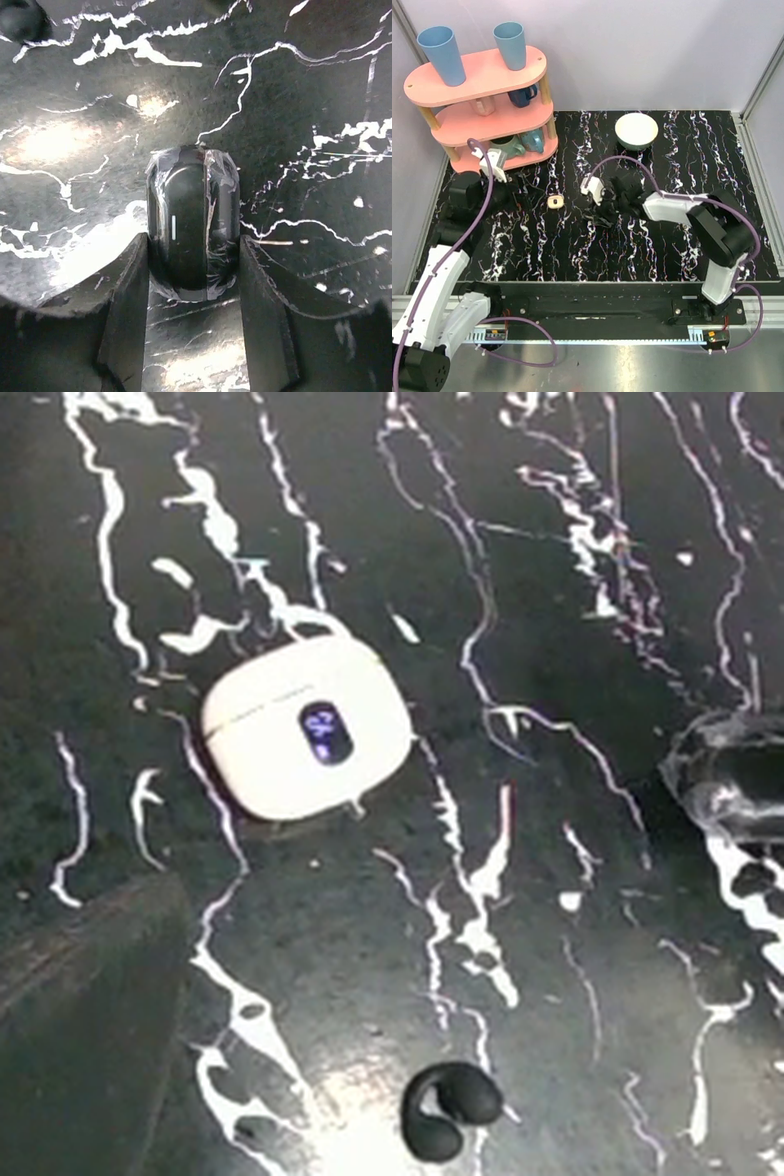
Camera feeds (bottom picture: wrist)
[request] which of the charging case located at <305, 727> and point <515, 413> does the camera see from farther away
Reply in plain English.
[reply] My answer is point <515, 413>.
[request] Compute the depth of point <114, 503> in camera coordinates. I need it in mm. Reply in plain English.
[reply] Looks like 386 mm.
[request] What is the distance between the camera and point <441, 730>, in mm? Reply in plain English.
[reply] Roughly 390 mm from the viewpoint.
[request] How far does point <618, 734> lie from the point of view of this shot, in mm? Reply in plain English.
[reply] Approximately 403 mm.
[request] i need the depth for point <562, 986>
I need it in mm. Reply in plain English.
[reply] About 377 mm from the camera.
